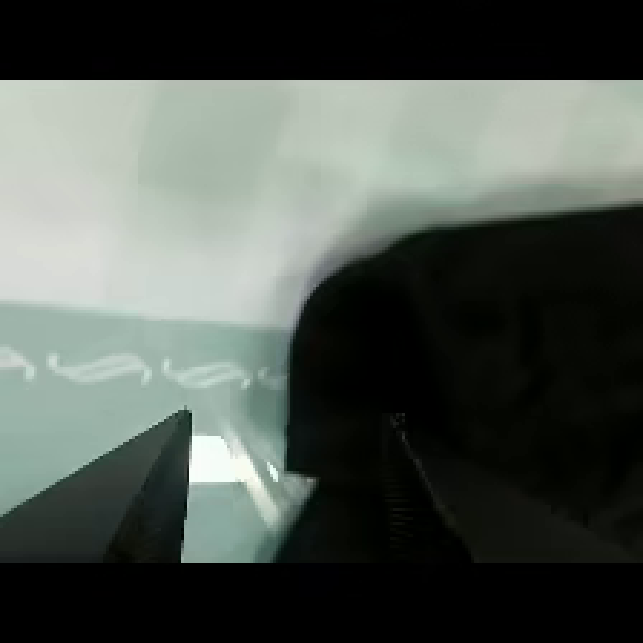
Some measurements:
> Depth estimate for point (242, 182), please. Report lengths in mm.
206 millimeters
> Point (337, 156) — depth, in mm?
219 millimeters
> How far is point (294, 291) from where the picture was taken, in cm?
23.2 centimeters
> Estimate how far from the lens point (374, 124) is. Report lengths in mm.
222 millimeters
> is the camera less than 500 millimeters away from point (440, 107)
yes
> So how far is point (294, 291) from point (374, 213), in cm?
3.8 centimeters
